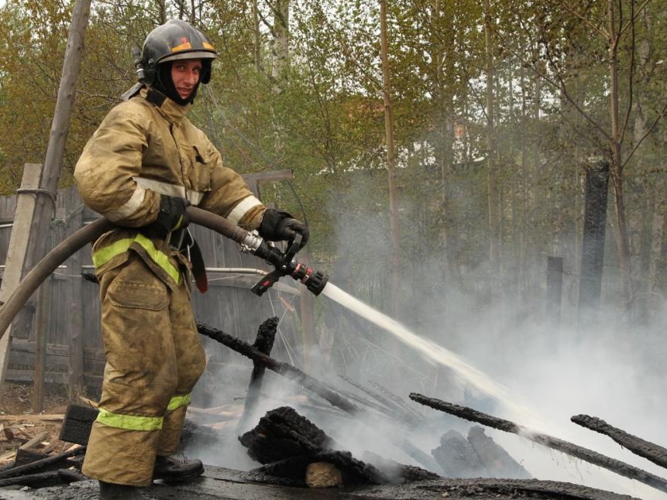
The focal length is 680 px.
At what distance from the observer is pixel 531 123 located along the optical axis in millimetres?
17171

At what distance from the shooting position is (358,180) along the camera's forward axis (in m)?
14.3

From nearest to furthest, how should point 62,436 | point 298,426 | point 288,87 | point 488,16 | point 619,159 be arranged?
point 298,426 < point 62,436 < point 619,159 < point 488,16 < point 288,87

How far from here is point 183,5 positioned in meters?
10.6

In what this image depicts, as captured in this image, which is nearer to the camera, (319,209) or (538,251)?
(319,209)

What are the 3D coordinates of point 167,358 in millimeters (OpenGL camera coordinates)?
(-747, -490, -3067)

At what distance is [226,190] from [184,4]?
8481 mm

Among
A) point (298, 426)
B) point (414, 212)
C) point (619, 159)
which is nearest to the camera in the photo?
point (298, 426)

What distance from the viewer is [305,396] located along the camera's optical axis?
5.11 metres

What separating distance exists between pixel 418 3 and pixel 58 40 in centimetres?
755

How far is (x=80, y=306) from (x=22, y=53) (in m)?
10.2

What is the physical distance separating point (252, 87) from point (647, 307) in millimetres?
9314

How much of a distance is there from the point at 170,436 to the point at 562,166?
17.8m

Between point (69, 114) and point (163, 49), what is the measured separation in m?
2.87

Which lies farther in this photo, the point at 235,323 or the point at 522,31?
the point at 522,31

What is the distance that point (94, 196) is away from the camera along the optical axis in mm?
2894

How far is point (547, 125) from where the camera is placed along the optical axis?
16409 millimetres

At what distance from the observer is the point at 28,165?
6219mm

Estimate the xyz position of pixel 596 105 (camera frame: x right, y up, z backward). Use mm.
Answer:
(7136, 3928, -18766)

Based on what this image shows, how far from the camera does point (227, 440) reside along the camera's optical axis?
4048mm

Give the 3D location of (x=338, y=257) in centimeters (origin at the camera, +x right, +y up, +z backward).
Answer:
(11, -16, -1455)

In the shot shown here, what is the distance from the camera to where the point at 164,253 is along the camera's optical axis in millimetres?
3177

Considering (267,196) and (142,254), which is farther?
(267,196)
